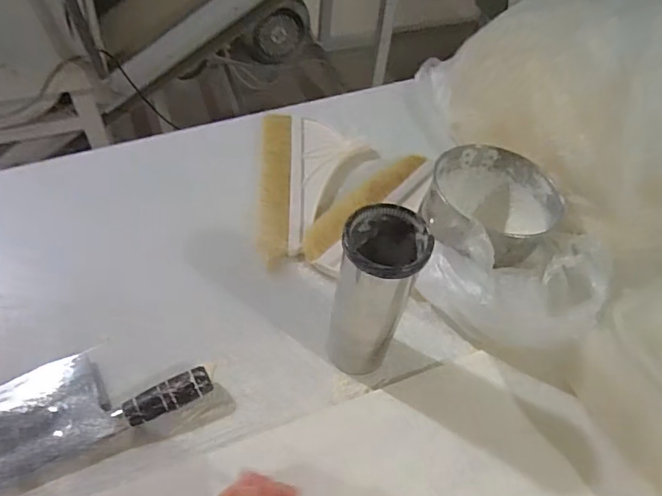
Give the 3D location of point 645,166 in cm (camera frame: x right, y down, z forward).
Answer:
(37.0, -9.1, 62.2)

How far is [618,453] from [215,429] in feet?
1.37

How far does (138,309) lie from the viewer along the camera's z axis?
580 mm

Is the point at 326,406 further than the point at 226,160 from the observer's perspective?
No

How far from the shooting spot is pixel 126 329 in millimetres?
562

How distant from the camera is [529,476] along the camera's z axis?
19.11 inches

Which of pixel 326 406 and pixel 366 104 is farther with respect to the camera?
pixel 366 104

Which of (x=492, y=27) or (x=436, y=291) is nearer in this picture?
(x=436, y=291)

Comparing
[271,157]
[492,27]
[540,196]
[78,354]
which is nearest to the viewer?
[78,354]

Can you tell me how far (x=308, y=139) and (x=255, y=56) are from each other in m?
1.18

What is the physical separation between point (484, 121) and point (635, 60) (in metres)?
0.19

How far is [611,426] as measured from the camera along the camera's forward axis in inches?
19.67

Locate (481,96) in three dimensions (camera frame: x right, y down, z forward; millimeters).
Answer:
(215, -212, 766)

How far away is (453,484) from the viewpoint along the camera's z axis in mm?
468

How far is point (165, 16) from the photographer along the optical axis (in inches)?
53.40

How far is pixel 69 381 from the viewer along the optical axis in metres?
0.51

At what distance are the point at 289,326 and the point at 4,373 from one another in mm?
319

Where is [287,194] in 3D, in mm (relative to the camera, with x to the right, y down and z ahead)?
(-63, -69, 699)

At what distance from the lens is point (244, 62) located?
1.99 m

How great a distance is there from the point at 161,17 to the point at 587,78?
43.29 inches

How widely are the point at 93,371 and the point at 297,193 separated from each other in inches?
13.81

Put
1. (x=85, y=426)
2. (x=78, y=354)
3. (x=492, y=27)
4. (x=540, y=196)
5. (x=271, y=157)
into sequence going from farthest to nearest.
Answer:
(x=492, y=27), (x=271, y=157), (x=540, y=196), (x=78, y=354), (x=85, y=426)

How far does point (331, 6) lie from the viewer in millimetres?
2093
